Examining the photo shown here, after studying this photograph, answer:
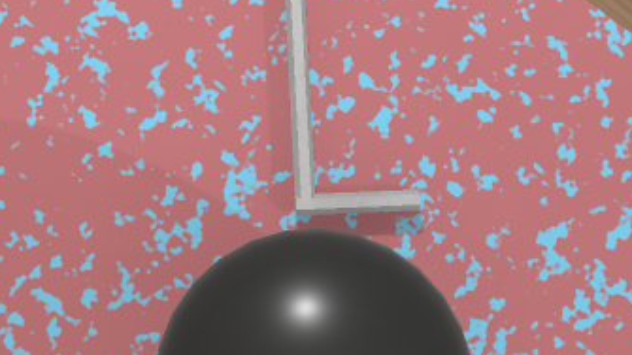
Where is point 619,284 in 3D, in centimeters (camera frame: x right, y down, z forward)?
(7.4, 2.6, 28.3)

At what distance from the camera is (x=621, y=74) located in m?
0.288

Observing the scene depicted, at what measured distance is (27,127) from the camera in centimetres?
27.1

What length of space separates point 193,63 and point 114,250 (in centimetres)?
4.9

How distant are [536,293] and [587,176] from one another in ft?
0.103

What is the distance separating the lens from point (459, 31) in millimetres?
284

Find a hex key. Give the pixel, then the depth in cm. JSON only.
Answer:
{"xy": [300, 89], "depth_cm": 27.4}

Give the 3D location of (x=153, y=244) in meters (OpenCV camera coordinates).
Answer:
(-0.039, 0.016, 0.272)

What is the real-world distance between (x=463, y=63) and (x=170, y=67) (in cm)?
7.2

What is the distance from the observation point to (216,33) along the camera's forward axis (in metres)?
0.278

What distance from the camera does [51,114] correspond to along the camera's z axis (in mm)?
272

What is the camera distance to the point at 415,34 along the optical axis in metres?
0.283

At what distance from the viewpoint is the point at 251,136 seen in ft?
0.907

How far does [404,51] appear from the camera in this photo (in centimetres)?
28.2
